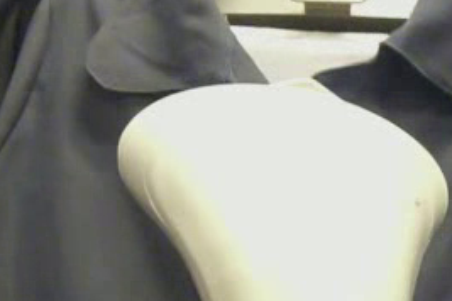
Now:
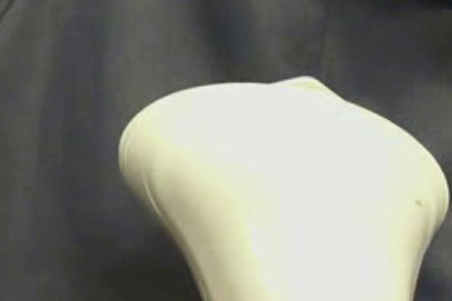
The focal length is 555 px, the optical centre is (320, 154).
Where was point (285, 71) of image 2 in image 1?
hidden
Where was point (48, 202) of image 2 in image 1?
out of view
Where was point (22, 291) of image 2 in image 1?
out of view
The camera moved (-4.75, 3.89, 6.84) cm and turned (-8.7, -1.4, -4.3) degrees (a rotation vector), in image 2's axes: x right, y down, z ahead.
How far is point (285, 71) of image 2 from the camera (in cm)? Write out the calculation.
Same point in image 1: hidden, so can't triangulate
Depth ≈ 22.2 cm
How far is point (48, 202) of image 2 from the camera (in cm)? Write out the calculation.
Same point in image 1: out of view, so can't triangulate
Depth ≈ 20.6 cm
